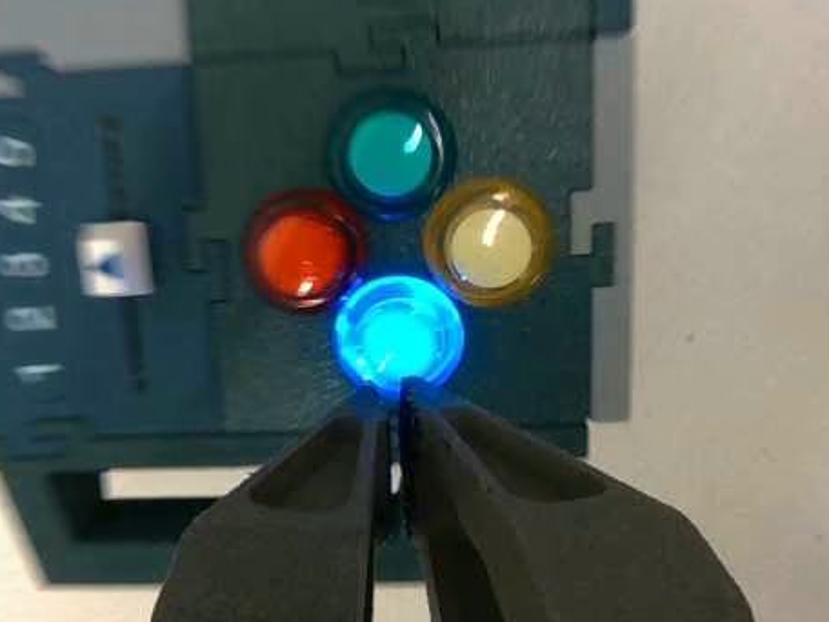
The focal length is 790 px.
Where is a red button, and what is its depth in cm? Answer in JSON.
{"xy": [306, 231], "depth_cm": 19.3}
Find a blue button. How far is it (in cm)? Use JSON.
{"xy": [397, 331], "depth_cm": 19.7}
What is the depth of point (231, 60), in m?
0.195
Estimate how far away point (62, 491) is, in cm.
22.5
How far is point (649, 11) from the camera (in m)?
0.266
